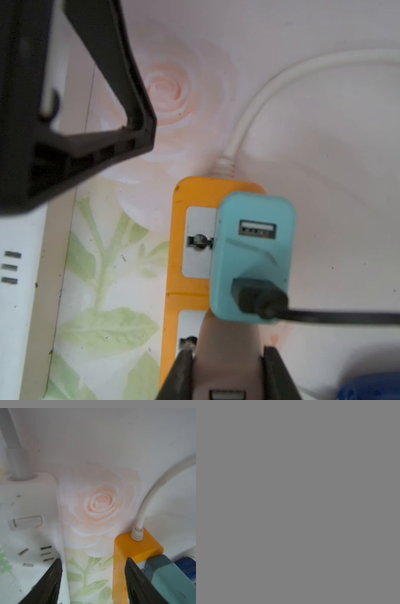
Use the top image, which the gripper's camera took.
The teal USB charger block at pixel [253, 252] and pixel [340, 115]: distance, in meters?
0.119

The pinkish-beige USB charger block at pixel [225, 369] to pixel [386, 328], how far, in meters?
0.148

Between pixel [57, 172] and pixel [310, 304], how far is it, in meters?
0.156

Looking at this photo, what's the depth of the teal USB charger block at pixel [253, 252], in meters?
0.087

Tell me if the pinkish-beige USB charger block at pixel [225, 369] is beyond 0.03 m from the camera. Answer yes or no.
Yes

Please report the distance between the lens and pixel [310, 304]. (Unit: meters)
0.156

